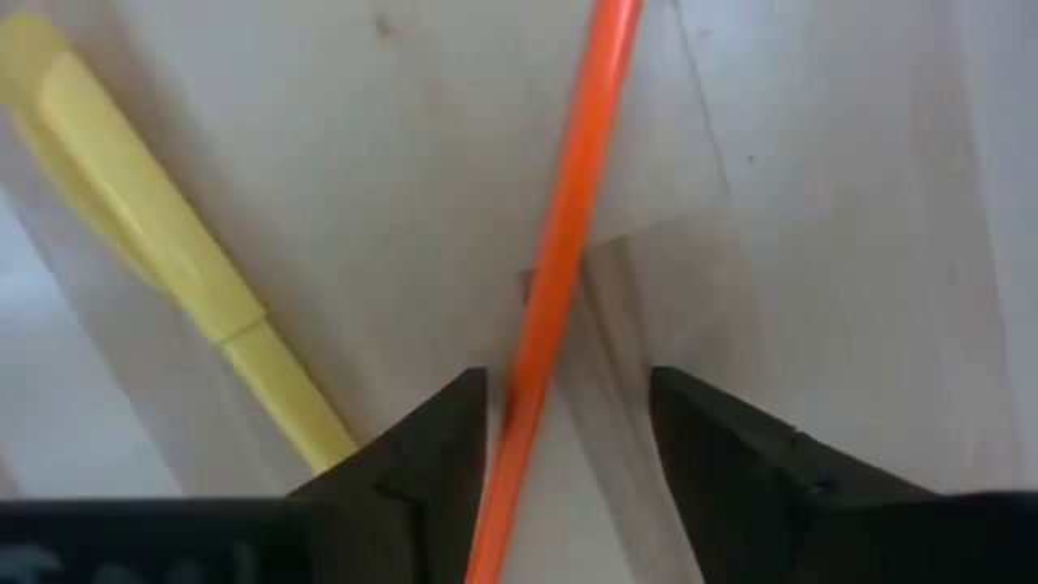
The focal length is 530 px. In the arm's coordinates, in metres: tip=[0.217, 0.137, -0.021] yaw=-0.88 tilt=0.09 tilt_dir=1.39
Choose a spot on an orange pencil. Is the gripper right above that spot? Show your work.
Orange pencil: at (549, 325)
Where the gripper would land: (570, 384)
Offset right in the image ~ -0.005 m
Offset up in the image ~ 0.016 m
Image right, in the arm's axes = (cos(yaw), sin(yaw)) = (cos(-0.88), sin(-0.88)) = (0.637, -0.771)
Image up, in the arm's axes = (-sin(yaw), cos(yaw)) = (0.771, 0.637)
Move = offset right * image right + offset up * image up = -0.005 * (0.637, -0.771) + 0.016 * (0.771, 0.637) = (0.009, 0.014) m
Goal = tip + move = (0.217, 0.137) + (0.009, 0.014) = (0.226, 0.151) m
Distance to move = sqrt(0.009**2 + 0.014**2) = 0.017 m
Lined up (within 0.02 m)? 0.017 < 0.02, so yes
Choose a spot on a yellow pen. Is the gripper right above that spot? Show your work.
Yellow pen: at (109, 179)
Where the gripper would land: (570, 384)
Offset right in the image ~ -0.079 m
Offset up in the image ~ 0.042 m
Image right, in the arm's axes = (cos(yaw), sin(yaw)) = (cos(-0.88), sin(-0.88)) = (0.637, -0.771)
Image up, in the arm's axes = (-sin(yaw), cos(yaw)) = (0.771, 0.637)
Move = offset right * image right + offset up * image up = -0.079 * (0.637, -0.771) + 0.042 * (0.771, 0.637) = (-0.018, 0.088) m
Goal = tip + move = (0.217, 0.137) + (-0.018, 0.088) = (0.199, 0.225) m
Distance to move = sqrt((-0.018)**2 + 0.088**2) = 0.090 m
Lined up (within 0.02 m)? 0.090 >= 0.02, so no
